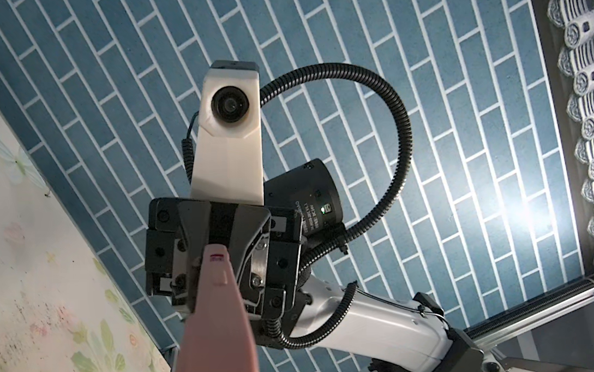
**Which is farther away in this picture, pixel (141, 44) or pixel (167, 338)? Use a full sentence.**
From the camera's viewpoint, the farther of pixel (141, 44) and pixel (167, 338) is pixel (167, 338).

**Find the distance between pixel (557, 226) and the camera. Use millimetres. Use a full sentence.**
From the viewpoint of this photo, pixel (557, 226) is 845 mm away.

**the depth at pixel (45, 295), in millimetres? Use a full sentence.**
The scene depth at pixel (45, 295) is 412 mm.

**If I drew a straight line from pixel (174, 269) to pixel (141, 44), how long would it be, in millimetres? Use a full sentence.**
The straight-line distance between pixel (174, 269) and pixel (141, 44) is 524 mm.

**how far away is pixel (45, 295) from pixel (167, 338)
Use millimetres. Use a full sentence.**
The straight-line distance between pixel (167, 338) and pixel (45, 295) is 365 mm.

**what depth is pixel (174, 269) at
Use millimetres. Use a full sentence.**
The estimated depth of pixel (174, 269) from the camera is 205 mm.

